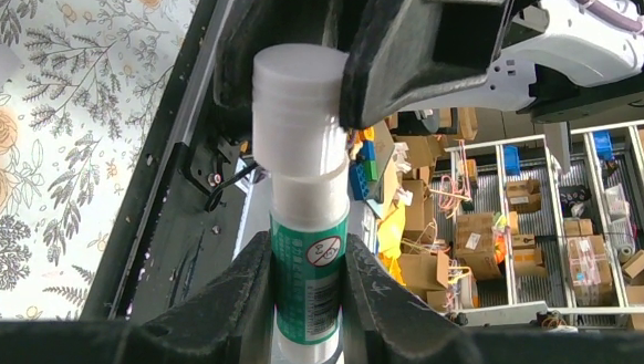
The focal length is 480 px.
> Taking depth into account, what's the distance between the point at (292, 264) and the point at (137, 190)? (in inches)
13.5 in
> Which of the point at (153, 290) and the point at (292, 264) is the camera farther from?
The point at (153, 290)
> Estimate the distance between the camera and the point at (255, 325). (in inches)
3.7 in
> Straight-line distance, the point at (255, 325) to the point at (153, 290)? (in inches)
14.2 in
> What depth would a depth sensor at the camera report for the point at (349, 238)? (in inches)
5.3 in
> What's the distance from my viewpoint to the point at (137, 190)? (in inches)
16.7 in
